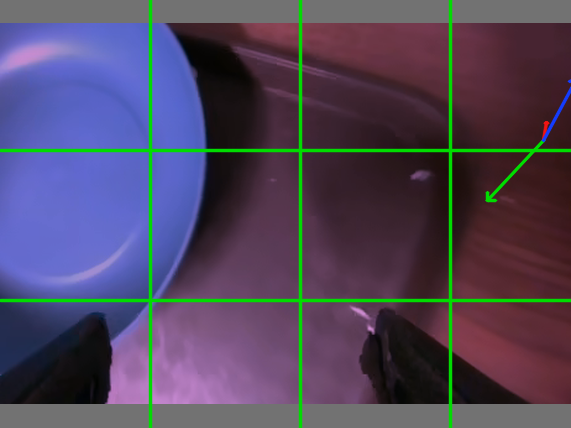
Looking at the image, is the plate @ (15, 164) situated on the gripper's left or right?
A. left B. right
A

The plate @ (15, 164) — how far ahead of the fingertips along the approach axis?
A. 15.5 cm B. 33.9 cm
A

